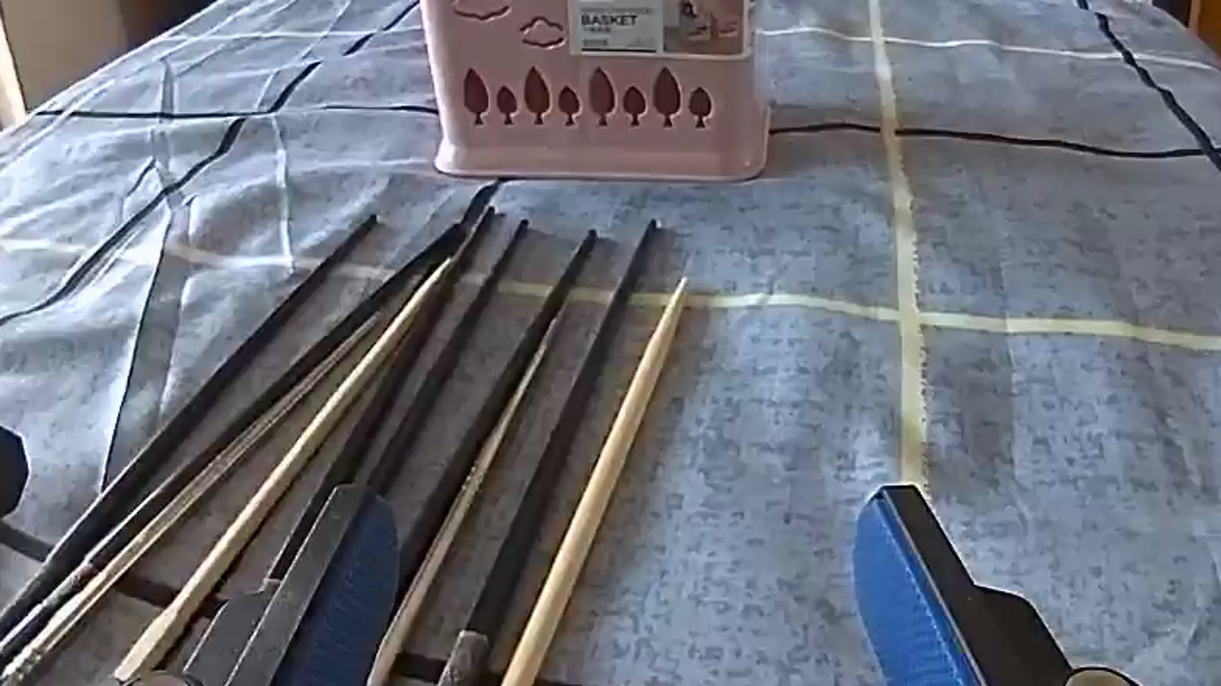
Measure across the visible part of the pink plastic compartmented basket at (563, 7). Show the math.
True size ≈ 13.9 cm
Edge pixels: (423, 10), (753, 3)
Size in the image = √((753 - 423)² + (10 - 3)²) = 330 px
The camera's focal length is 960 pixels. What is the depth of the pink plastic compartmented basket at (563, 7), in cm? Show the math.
Depth = focal length · true size / size in the image = 960 · 13.9 / 330 = 40.4 cm
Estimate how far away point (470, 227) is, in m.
0.373
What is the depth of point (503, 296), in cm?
33.0
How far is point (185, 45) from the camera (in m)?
0.651
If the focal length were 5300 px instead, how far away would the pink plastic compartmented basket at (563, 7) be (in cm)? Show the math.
Depth = focal length · true size / size in the image = 5300 · 13.9 / 330 = 223.2 cm
